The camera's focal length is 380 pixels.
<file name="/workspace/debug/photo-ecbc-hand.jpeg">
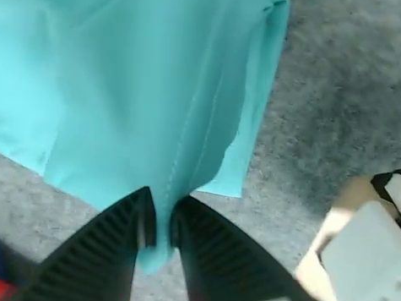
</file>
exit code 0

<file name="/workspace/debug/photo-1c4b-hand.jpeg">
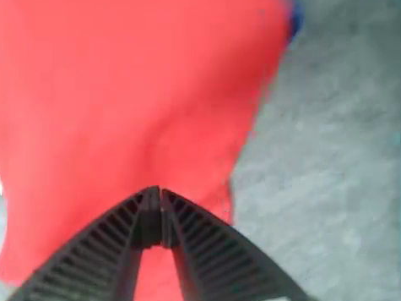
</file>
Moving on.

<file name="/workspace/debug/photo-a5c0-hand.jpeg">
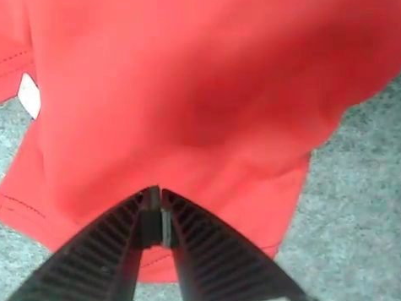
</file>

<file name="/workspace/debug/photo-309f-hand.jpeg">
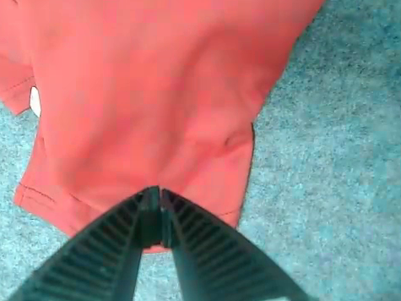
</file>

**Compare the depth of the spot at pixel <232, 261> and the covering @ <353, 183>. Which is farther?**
Probably the covering @ <353, 183>.

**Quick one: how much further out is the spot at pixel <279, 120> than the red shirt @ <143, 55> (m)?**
Roughly 0.060 metres farther from the camera.

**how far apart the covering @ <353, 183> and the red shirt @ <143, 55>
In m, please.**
Looks like 0.152 metres.

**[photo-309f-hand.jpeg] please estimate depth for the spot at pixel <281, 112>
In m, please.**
Depth: 0.236 metres.

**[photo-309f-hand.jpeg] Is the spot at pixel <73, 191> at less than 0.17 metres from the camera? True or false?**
false

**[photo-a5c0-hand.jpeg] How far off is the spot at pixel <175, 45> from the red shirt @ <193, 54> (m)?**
Around 0.006 metres, point to point.

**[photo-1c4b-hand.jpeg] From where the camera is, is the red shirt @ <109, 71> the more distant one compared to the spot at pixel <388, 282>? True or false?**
false

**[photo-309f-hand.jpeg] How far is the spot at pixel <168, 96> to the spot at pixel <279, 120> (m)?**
Best guess: 0.078 metres.

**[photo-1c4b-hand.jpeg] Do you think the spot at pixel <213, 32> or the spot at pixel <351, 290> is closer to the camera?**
Pretty sure it's the spot at pixel <213, 32>.

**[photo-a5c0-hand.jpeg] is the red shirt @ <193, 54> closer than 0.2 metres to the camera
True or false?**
true

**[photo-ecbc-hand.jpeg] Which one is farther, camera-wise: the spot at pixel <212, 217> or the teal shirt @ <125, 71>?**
The teal shirt @ <125, 71> is further.

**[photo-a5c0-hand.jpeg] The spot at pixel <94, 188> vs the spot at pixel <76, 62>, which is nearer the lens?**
The spot at pixel <76, 62> is closer.

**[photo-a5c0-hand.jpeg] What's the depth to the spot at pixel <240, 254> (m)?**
0.098 metres, roughly.

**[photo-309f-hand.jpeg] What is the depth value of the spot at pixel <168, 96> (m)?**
It's 0.196 metres away.

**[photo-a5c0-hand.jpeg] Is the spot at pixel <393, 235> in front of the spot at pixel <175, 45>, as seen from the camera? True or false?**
false

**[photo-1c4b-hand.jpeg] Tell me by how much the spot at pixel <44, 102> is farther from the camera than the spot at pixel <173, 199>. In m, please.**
By about 0.031 metres.

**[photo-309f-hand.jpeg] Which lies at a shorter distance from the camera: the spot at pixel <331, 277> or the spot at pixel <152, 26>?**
The spot at pixel <152, 26> sits closer.

